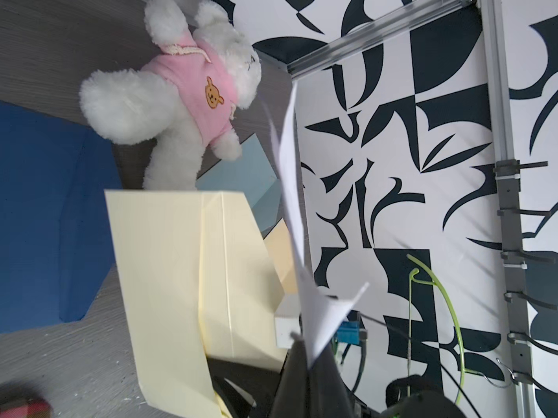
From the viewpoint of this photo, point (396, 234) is 61 centimeters away.
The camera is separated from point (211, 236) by 21 centimeters.
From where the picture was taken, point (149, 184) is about 35 centimeters away.
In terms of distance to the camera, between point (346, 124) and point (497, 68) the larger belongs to point (346, 124).
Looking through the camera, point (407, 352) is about 62 centimeters away.
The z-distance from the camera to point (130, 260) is 24 centimeters.
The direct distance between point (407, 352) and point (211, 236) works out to 64 centimeters.
